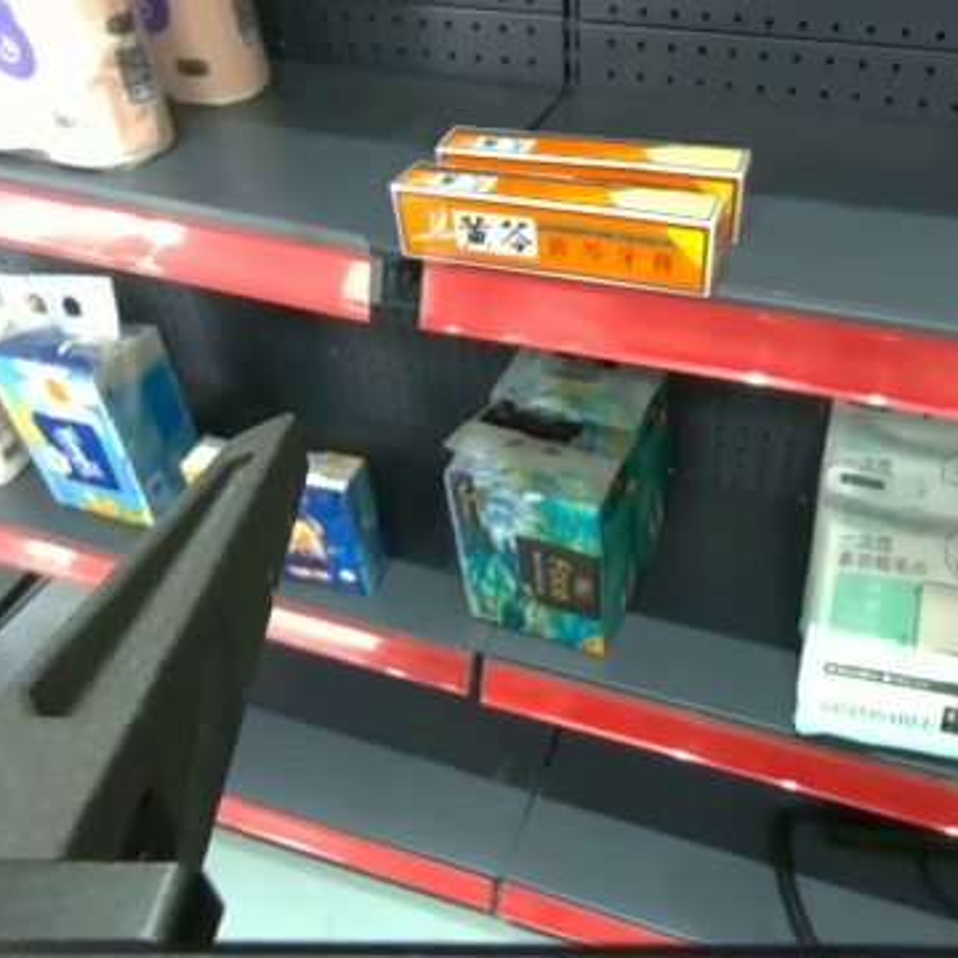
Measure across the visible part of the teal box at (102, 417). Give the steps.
Physical span ≈ 15.2 cm
Edge pixels: (32, 453), (177, 380)
Span in the image = √((177 − 32)² + (453 − 380)²) = 162 px
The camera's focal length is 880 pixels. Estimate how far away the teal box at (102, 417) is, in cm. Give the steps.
Distance = focal length × physical span ÷ span in the image = 880 × 15.2 ÷ 162 = 82.6 cm
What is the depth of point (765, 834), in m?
1.007
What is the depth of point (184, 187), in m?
0.557
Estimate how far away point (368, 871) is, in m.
1.024
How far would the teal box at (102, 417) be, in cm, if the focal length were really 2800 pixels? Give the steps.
Distance = focal length × physical span ÷ span in the image = 2800 × 15.2 ÷ 162 = 262.7 cm
